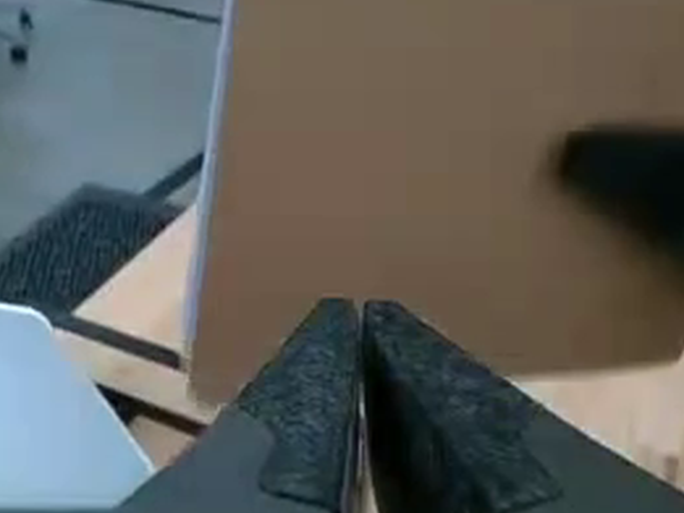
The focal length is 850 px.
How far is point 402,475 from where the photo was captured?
8.6 cm

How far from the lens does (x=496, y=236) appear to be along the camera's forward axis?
0.677ft

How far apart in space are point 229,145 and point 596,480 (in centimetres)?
12.4

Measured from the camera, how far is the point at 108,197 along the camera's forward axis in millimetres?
1142

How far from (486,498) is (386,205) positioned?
13.4 centimetres

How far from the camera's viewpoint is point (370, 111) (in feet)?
0.586

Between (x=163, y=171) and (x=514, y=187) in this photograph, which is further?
(x=163, y=171)

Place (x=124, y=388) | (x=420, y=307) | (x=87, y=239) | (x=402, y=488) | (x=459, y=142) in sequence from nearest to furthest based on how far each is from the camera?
(x=402, y=488) < (x=459, y=142) < (x=420, y=307) < (x=124, y=388) < (x=87, y=239)

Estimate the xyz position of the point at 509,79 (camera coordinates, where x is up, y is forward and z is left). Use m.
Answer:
(0.038, 0.182, -0.036)

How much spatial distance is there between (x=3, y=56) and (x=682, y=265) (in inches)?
123.32

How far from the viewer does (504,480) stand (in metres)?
0.064

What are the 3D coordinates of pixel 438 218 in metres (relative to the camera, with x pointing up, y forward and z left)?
(0.009, 0.200, -0.022)

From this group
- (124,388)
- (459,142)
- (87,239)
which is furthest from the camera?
(87,239)

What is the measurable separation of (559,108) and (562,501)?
14.1 cm

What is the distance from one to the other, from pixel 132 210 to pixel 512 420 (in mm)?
1089

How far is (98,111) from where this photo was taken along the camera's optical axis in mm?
2635

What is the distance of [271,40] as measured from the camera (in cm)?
16.3

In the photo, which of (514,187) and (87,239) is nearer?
(514,187)

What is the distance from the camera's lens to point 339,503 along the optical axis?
6.2cm

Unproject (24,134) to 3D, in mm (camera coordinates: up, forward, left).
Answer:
(368, 2488, 960)

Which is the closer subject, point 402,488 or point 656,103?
point 402,488

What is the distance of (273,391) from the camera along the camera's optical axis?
0.079m

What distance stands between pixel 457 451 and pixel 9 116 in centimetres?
276.5
